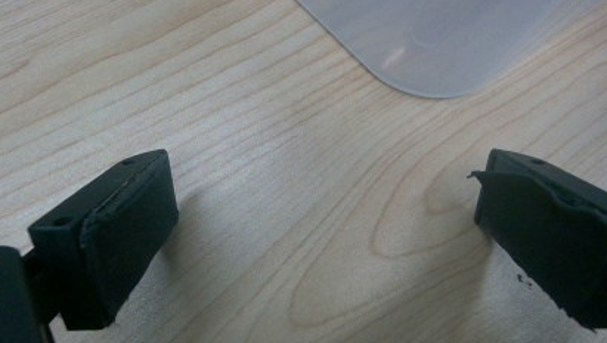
the spot at (426,37)-the spot at (262,320) closer to camera ... spot at (262,320)
Distance (the box located at (433,39), the spot at (107,93)) (centimeters) ... 12.4
distance camera to the box located at (433,39) (centimeters) ... 12.5
direct distance the spot at (76,80)–the spot at (262,320) (centimeters) ... 10.6
camera range to the spot at (225,138) (centimeters) ... 10.7
the spot at (595,255) camera depth (centimeters) ... 5.7
real distance the spot at (516,107) to the spot at (426,37) (centimeters) ... 4.2
